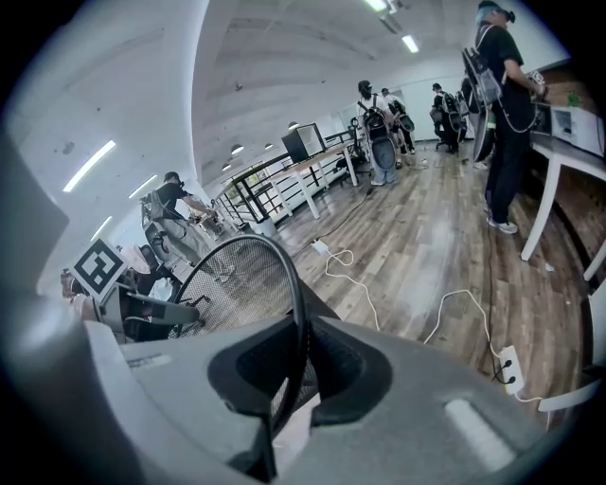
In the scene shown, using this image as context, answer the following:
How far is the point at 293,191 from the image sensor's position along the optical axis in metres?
2.809

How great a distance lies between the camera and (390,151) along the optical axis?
63.86 inches

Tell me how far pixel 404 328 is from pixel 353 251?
73.7 cm

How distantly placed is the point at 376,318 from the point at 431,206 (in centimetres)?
134.9

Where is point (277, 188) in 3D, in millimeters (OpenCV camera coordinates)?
(-454, -957, 2292)

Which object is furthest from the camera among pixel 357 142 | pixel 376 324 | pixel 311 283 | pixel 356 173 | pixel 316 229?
pixel 356 173

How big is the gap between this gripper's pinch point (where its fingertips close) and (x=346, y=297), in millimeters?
912

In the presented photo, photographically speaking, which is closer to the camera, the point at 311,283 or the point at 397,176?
the point at 311,283

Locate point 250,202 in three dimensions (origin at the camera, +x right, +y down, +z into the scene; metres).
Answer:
(-0.920, -0.734, 2.274)

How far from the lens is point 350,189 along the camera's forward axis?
7.893 ft

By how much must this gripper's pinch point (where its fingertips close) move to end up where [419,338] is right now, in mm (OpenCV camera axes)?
(589, 418, 420)

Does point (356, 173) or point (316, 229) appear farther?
point (356, 173)

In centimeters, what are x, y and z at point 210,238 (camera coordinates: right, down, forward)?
(-280.4, -21.9, 380.3)

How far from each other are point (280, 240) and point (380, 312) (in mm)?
1550

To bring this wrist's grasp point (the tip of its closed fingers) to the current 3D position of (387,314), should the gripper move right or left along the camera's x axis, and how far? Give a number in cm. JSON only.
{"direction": "right", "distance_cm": 48.6}

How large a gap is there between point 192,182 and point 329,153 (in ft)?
17.823

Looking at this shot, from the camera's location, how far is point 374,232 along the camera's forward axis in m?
1.296

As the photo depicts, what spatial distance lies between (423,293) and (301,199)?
2.549 meters

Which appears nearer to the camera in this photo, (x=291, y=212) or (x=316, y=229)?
(x=316, y=229)

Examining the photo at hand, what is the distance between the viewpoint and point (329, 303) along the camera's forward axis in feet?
3.073

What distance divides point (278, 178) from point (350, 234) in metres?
1.384

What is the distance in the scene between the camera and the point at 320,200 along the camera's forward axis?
8.500 ft

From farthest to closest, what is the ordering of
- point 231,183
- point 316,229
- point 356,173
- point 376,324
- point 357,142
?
point 356,173, point 357,142, point 231,183, point 316,229, point 376,324

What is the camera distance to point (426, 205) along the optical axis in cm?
125.0

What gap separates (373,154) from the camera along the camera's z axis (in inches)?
70.77

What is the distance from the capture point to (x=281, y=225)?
2.396 meters

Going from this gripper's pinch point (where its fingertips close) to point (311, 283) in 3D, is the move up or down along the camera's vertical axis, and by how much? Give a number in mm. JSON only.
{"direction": "down", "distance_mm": 261}
